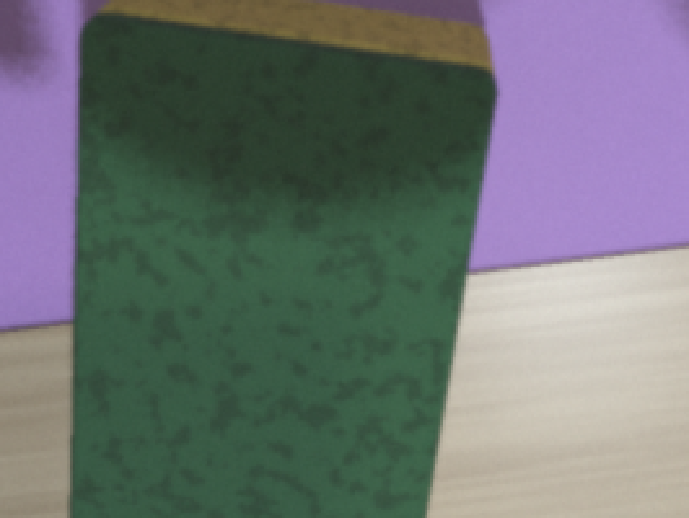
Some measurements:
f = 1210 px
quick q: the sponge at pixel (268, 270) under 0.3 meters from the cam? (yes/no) yes
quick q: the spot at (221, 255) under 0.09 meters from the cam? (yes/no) no
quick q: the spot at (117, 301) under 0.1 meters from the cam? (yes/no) no
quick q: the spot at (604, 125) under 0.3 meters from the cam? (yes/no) yes
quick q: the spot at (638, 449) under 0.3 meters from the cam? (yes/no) yes
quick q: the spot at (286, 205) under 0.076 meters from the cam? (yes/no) no
